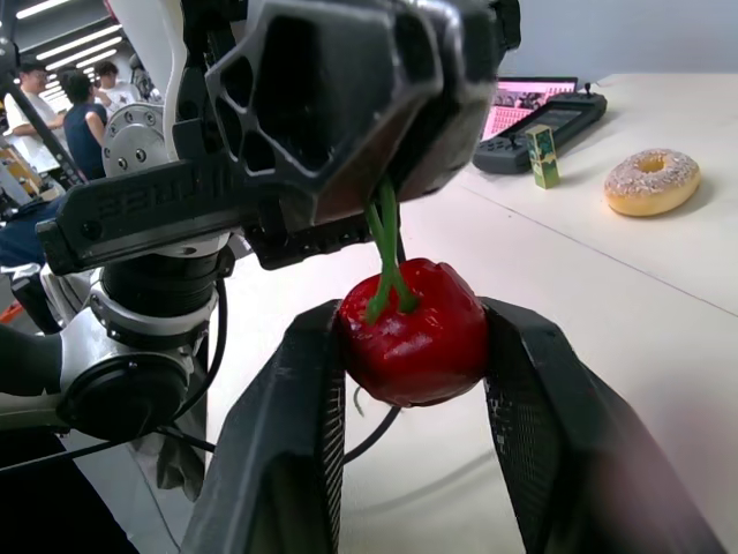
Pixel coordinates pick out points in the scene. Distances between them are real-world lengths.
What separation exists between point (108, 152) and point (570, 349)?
206mm

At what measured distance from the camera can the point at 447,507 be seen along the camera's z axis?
267 millimetres

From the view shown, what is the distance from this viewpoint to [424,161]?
2.49 inches

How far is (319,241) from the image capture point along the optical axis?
11.6 cm

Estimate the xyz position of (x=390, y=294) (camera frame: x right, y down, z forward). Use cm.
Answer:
(0.3, 0.3, 8.2)

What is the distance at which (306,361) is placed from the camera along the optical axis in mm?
68

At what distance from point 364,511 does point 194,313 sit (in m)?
0.163

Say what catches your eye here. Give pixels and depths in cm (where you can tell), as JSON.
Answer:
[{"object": "cherry", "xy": [409, 330], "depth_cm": 7.9}, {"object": "stem", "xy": [383, 247]}]

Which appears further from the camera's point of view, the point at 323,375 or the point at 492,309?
the point at 492,309

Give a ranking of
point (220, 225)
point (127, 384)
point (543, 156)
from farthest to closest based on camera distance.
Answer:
point (543, 156) → point (127, 384) → point (220, 225)

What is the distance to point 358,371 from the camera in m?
0.083

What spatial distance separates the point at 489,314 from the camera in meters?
0.087

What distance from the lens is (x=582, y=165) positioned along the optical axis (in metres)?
0.544

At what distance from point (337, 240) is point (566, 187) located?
47.1 cm

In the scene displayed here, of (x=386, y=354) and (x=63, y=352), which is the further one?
(x=63, y=352)

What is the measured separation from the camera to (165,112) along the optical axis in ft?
0.353

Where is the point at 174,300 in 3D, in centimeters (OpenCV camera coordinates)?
(-10.8, 1.2, 24.9)

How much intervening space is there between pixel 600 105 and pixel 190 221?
0.659 meters
